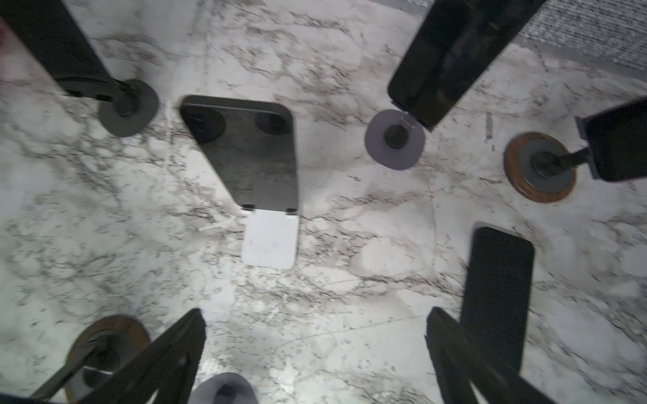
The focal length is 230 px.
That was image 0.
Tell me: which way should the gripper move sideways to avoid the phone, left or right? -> Left
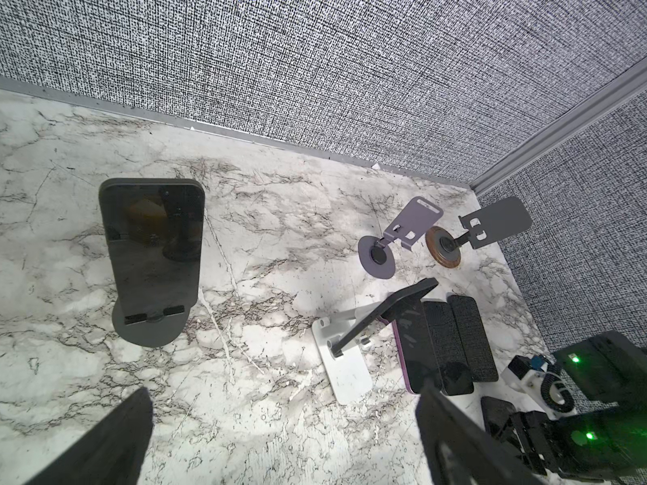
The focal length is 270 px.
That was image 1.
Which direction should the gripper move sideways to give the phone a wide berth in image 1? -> Right
